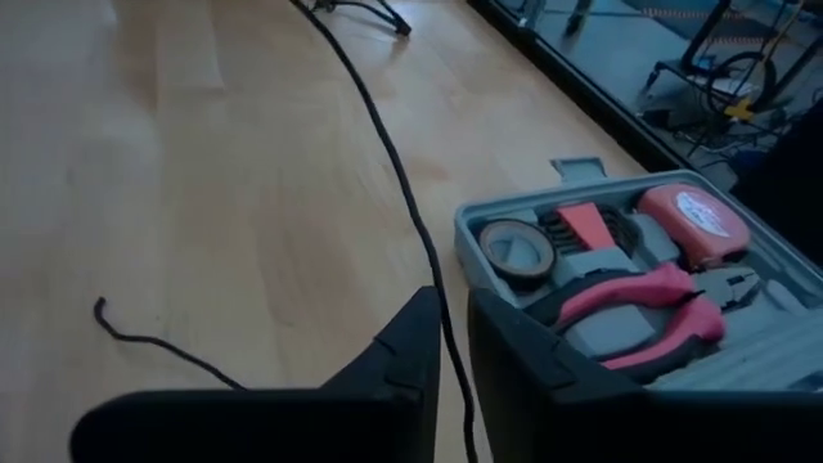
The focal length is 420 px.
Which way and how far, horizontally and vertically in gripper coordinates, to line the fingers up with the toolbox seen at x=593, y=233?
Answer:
right 94 millimeters and down 31 millimeters
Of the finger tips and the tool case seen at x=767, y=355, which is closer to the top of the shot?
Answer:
the finger tips
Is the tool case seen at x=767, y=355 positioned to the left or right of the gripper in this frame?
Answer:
right
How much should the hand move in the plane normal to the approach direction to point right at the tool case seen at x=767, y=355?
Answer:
right 159 millimeters and down 70 millimeters
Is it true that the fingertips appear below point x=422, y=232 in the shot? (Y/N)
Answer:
Y
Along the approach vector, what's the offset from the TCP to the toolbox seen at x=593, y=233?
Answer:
134 millimeters
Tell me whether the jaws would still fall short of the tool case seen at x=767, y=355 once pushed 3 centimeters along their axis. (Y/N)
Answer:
Y
